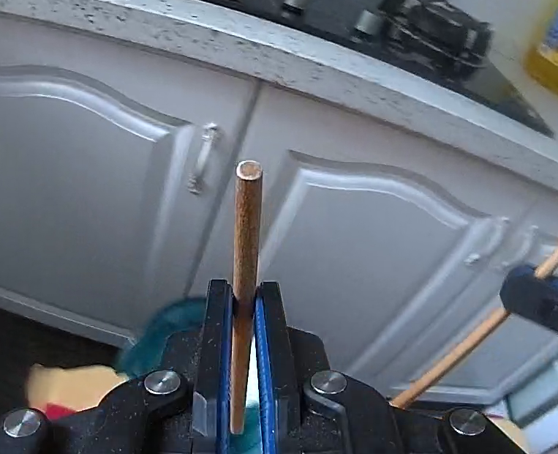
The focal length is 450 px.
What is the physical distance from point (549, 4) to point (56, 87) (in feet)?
3.60

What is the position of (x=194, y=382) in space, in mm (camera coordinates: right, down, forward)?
(-16, 30, 82)

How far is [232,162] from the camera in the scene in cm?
56.4

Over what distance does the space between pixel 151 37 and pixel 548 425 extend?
1183mm

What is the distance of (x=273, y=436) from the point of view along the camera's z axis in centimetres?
7.4

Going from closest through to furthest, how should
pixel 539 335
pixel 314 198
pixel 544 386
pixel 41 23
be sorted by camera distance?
pixel 41 23, pixel 314 198, pixel 539 335, pixel 544 386

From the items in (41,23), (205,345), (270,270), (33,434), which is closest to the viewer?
(33,434)

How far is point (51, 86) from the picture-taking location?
18.99 inches

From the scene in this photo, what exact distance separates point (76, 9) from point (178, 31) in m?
0.12

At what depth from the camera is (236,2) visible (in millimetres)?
485

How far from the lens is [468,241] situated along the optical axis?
658mm

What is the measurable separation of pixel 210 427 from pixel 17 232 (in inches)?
28.50

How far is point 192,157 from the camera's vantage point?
55.6 centimetres

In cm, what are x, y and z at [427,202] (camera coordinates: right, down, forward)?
(20.8, -3.2, 60.7)

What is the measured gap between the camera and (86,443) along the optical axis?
0.208 ft

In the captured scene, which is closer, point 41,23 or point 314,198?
point 41,23

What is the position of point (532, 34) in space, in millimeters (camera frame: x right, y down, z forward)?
(665, -471, 950)

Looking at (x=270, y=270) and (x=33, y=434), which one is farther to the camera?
(x=270, y=270)

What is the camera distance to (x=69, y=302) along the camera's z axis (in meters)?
0.79

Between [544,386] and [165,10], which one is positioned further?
[544,386]

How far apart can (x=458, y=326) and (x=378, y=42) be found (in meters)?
0.56

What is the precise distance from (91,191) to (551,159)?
2.095ft

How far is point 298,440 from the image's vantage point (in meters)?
0.07
